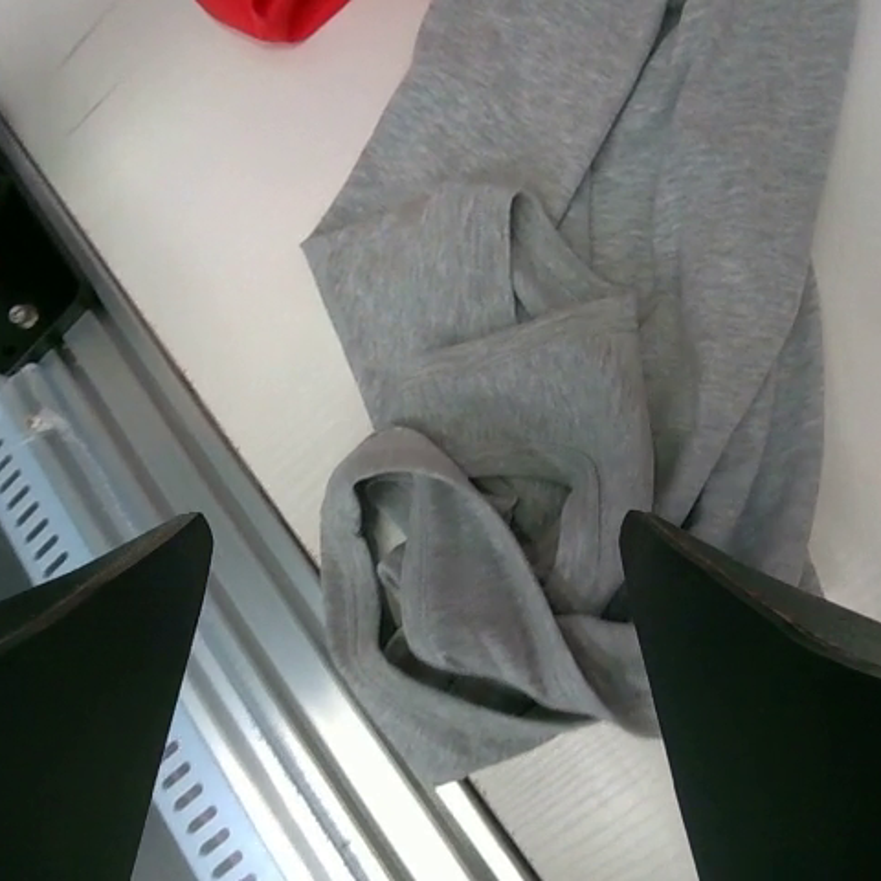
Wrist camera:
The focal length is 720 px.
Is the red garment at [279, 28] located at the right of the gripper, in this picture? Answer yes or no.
no

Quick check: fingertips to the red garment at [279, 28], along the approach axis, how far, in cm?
~29.3 centimeters

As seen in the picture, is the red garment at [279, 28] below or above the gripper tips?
above

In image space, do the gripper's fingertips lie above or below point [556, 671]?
above

